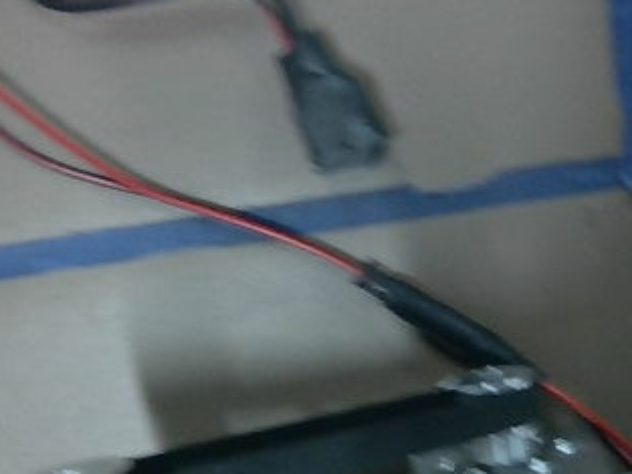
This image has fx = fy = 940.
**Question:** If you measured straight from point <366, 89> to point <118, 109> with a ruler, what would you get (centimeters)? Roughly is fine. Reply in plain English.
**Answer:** Roughly 7 centimeters.

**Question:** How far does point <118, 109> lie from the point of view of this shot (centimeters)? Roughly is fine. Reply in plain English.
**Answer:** About 28 centimeters.

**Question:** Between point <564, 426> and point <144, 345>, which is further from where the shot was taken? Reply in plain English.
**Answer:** I'd go with point <144, 345>.

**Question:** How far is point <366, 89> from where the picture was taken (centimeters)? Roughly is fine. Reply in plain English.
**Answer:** About 27 centimeters from the camera.

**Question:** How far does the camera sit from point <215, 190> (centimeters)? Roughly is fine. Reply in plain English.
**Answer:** 28 centimeters from the camera.

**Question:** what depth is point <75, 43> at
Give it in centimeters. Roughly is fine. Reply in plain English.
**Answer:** 28 centimeters.

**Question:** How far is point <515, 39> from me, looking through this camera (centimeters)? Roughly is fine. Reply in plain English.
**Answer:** 27 centimeters.

